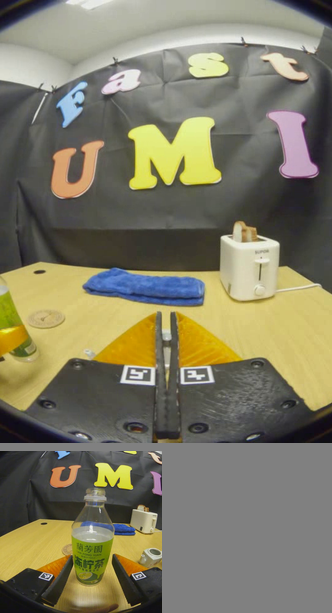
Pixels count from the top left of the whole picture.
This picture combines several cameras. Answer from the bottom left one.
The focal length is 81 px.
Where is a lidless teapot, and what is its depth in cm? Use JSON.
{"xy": [151, 557], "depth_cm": 13.8}
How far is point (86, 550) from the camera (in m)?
0.10
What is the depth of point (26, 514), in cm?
60.5
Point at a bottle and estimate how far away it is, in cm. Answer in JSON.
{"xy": [92, 542], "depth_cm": 9.4}
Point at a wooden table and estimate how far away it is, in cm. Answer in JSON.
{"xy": [31, 544], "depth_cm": 24.9}
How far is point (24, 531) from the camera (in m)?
0.36
